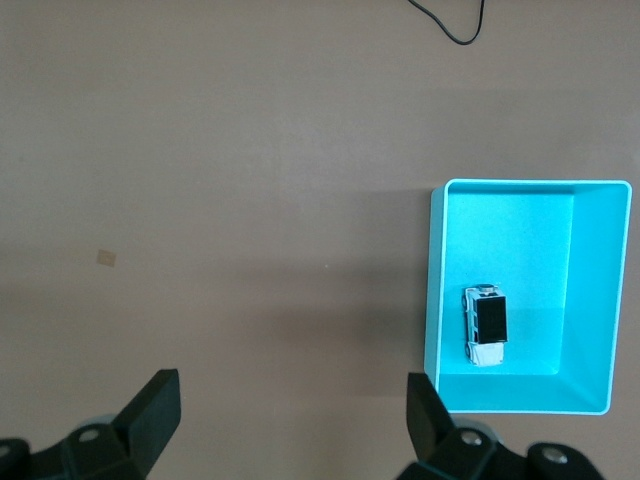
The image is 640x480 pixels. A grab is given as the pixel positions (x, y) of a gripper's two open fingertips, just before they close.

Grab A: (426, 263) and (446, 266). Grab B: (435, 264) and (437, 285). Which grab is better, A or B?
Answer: A

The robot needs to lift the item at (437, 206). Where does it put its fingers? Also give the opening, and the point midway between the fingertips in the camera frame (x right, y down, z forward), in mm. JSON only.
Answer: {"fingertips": [[426, 272], [447, 277]], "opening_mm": 31, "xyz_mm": [162, 48, 548]}

